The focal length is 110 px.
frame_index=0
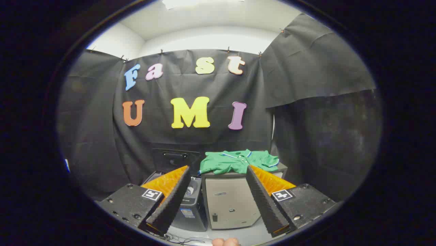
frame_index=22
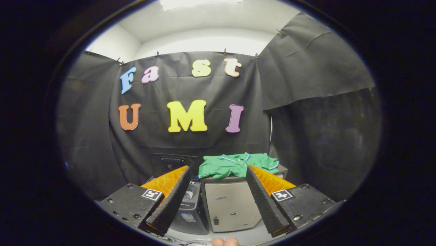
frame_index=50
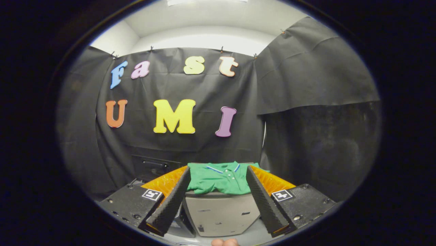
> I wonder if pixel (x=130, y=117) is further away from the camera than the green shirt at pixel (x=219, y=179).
Yes
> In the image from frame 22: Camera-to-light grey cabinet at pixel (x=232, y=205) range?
About 40 centimetres
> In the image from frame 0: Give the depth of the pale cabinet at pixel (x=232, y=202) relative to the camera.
About 42 centimetres
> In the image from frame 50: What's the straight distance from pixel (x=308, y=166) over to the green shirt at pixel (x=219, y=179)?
About 52 centimetres
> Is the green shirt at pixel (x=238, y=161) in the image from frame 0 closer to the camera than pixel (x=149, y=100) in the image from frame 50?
Yes
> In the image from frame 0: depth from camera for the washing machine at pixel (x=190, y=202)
About 46 centimetres
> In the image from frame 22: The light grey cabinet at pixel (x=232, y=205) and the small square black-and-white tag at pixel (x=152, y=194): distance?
About 53 centimetres
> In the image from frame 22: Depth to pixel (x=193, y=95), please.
About 91 centimetres
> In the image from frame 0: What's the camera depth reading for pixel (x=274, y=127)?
About 95 centimetres
